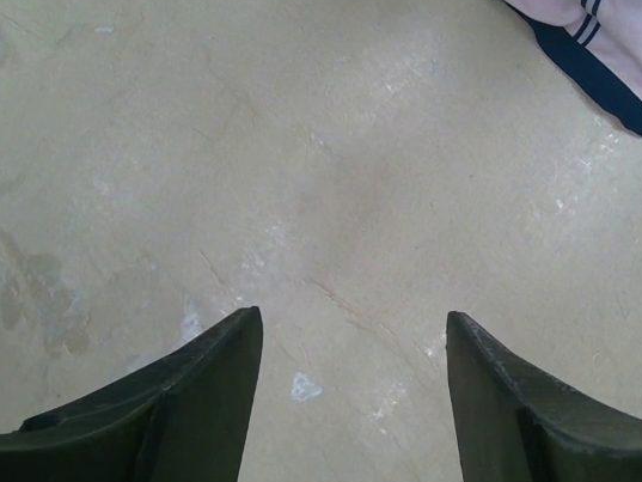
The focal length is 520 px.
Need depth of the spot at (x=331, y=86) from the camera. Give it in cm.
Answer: 26.7
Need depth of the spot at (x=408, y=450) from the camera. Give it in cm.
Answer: 29.5
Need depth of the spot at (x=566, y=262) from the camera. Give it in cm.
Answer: 27.2
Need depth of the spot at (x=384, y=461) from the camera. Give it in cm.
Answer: 29.7
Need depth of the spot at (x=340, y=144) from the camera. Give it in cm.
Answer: 27.1
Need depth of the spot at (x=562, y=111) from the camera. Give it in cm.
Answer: 26.0
